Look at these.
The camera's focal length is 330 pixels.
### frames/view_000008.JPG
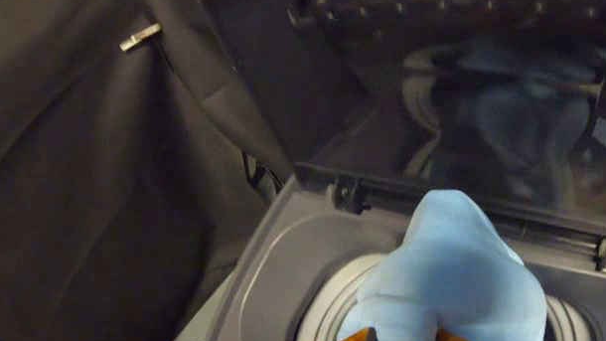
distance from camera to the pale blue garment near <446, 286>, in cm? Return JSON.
{"value_cm": 13.0}

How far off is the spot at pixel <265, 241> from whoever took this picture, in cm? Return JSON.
{"value_cm": 32.1}

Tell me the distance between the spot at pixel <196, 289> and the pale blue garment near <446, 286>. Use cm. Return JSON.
{"value_cm": 126.6}

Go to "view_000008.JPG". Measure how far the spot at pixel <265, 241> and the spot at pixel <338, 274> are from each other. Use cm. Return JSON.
{"value_cm": 9.3}

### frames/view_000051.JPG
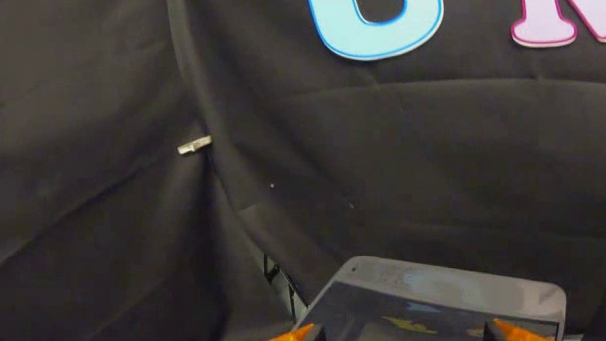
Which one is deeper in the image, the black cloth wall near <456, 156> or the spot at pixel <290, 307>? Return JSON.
{"value": "spot at pixel <290, 307>"}

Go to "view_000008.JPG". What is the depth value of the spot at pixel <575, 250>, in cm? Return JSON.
{"value_cm": 16.3}

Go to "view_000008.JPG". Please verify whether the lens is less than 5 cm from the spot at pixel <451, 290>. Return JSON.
{"value": false}

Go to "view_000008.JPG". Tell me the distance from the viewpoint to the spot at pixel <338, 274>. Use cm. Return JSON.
{"value_cm": 34.1}

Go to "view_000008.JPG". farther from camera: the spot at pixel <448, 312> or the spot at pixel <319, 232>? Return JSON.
{"value": "spot at pixel <319, 232>"}

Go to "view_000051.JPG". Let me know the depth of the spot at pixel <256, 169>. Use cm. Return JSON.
{"value_cm": 102.9}

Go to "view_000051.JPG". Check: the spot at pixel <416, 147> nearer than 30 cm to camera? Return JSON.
{"value": false}

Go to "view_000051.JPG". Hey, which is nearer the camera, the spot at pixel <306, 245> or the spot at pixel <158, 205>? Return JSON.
{"value": "spot at pixel <158, 205>"}

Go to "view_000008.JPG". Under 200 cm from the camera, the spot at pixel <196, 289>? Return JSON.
{"value": true}

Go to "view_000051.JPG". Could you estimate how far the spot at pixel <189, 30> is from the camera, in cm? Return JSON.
{"value_cm": 89.9}

